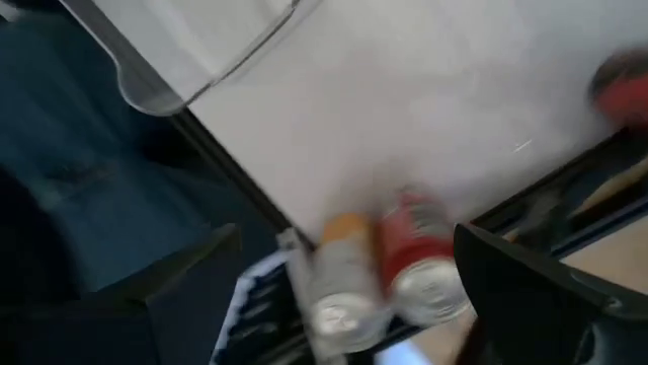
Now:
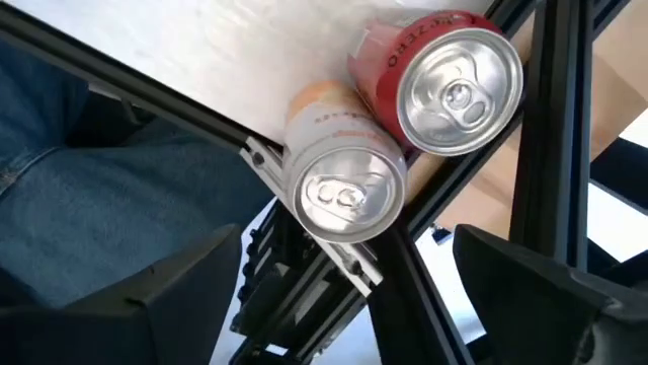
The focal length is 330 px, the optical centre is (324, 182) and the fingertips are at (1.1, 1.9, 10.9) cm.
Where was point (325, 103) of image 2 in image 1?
[352, 245]
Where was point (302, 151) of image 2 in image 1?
[327, 282]
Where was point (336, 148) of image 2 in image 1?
[350, 289]
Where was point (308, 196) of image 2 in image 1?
[321, 310]
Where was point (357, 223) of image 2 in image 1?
[346, 339]
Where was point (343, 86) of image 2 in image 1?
[370, 225]
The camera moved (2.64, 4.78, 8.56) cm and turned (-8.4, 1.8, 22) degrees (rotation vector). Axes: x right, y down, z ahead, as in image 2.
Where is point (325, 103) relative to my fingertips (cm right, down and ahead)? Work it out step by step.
Same point in image 1: (352, 245)
Lens distortion: small
With the camera's turn undone = (352, 245) rotated by (8.4, -1.8, -22) degrees = (354, 184)
Disparity in y = 184 - 103 = 81 px
Pixels from centre = 184 - 182 = 2 px
Depth = (focal length · move down - pixels from centre · move ahead) / disparity = (330 · 4.78 - 2 · 8.56) / 81 = (1577.4 - 17.12) / 81 = 1560.28 / 81 = 19.3 cm
Right of the camera = (x - centre x) · depth / focal length = (325 - 324) · 19.3 / 330 = 0.1 cm
Down from the camera = (y - centre y) · depth / focal length = (103 - 182) · 19.3 / 330 = -4.6 cm
Offset = (right, down, depth) - fingertips = (0.1, -4.6, 19.3) - (1.1, 1.9, 10.9) = (-1.0, -6.5, 8.4) cm
Between the fingers? no
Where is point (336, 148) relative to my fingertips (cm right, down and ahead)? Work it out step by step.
Same point in image 1: (350, 289)
Lens distortion: small
With the camera's turn undone = (350, 289) rotated by (8.4, -1.8, -22) degrees = (367, 224)
Disparity in y = 224 - 148 = 76 px
Pixels from centre = 224 - 182 = 42 px
Depth = (focal length · move down - pixels from centre · move ahead) / disparity = (330 · 4.78 - 42 · 8.56) / 76 = (1577.4 - 359.52) / 76 = 1217.88 / 76 = 16.0 cm
Right of the camera = (x - centre x) · depth / focal length = (336 - 324) · 16.0 / 330 = 0.6 cm
Down from the camera = (y - centre y) · depth / focal length = (148 - 182) · 16.0 / 330 = -1.6 cm
Offset = (right, down, depth) - fingertips = (0.6, -1.6, 16.0) - (1.1, 1.9, 10.9) = (-0.5, -3.5, 5.1) cm
Between the fingers? no
